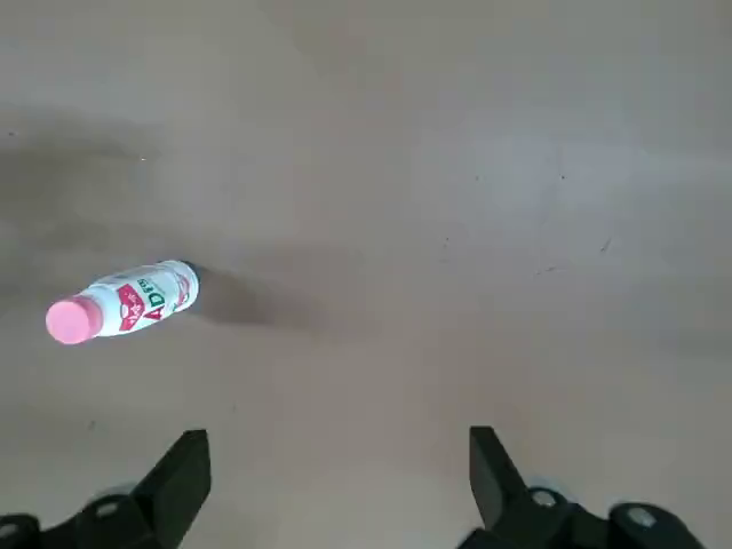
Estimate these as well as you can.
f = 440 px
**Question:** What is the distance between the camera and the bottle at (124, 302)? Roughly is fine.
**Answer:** 42 centimeters

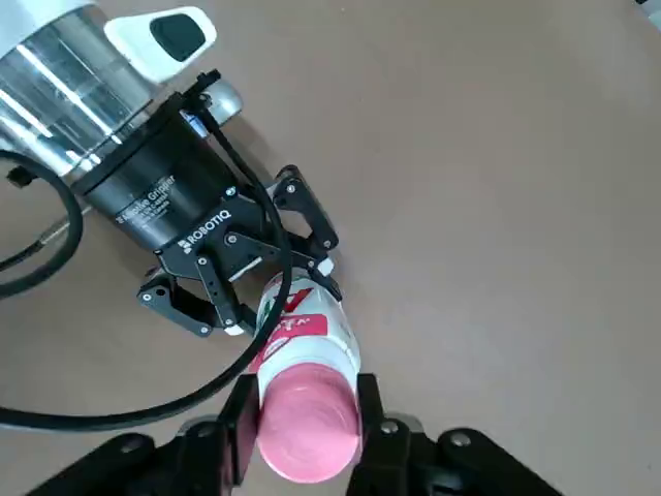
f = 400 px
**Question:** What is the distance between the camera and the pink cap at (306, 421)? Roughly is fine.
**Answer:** 14 centimeters

